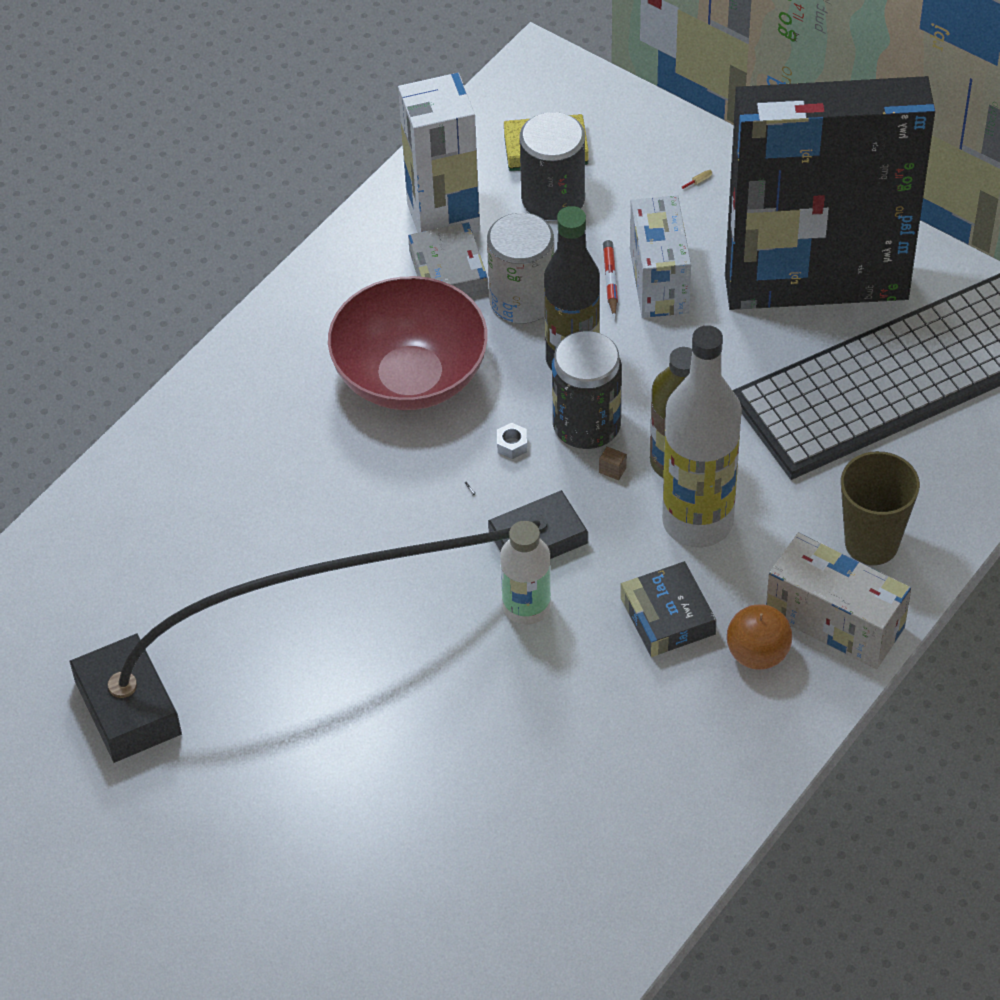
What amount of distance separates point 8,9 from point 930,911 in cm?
210.3

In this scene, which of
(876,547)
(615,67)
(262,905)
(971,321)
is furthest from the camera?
(615,67)

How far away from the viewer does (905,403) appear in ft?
10.080

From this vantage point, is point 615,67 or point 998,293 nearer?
point 998,293

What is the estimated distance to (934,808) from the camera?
142.88 inches

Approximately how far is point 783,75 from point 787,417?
64.0 cm

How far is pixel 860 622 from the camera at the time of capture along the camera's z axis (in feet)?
9.334

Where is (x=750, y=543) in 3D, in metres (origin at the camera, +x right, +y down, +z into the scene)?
(0.264, 0.046, 2.988)

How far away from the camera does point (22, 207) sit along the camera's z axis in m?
4.283

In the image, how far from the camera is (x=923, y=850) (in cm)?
359.3

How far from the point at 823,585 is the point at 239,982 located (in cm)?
70.4

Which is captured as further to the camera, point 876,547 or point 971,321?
point 971,321

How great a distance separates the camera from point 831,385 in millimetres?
3090

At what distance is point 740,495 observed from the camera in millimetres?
3026

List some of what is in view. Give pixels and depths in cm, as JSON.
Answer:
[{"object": "block", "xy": [612, 463], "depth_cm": 302.2}, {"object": "box", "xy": [668, 609], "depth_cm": 290.7}]

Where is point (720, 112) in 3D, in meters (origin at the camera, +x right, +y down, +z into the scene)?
(0.284, -0.500, 3.660)

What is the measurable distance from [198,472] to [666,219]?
0.589 meters

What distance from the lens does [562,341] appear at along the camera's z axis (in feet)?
9.849
